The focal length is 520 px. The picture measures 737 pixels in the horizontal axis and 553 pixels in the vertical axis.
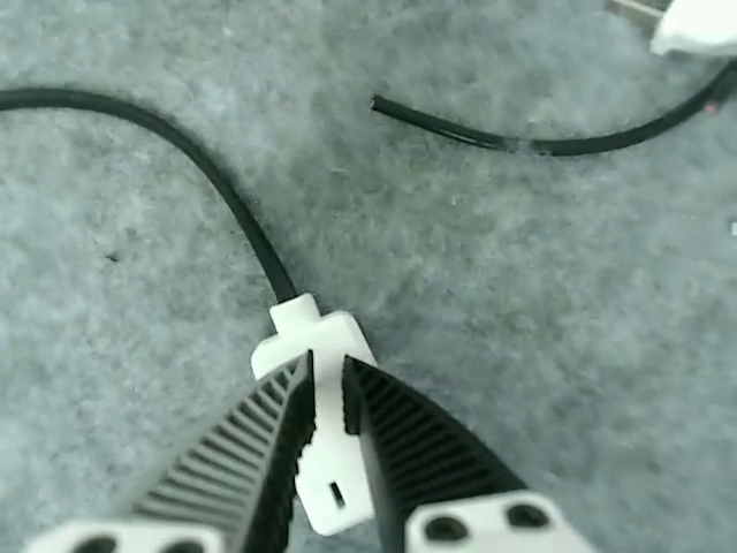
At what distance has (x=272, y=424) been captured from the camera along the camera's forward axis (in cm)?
9.6

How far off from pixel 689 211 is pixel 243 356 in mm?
123

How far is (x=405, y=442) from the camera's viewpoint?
0.093 m

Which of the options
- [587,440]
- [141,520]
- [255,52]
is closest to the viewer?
[141,520]

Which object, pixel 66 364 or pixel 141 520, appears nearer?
pixel 141 520

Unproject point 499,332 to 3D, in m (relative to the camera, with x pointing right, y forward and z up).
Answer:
(0.035, 0.140, -0.015)

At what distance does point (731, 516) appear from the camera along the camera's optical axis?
15.6 cm

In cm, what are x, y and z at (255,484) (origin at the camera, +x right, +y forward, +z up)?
(-1.7, 8.1, -3.2)

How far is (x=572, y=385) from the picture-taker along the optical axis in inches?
5.67

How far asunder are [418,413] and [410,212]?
0.174ft

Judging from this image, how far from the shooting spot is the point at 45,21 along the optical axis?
12.0 centimetres

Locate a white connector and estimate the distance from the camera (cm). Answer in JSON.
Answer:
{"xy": [314, 341], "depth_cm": 12.7}

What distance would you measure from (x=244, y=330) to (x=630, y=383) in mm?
106

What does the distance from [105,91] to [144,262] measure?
0.134ft

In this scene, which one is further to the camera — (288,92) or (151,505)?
(288,92)

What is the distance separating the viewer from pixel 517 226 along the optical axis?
13.5cm

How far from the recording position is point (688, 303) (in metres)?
0.142

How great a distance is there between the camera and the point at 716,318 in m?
0.143
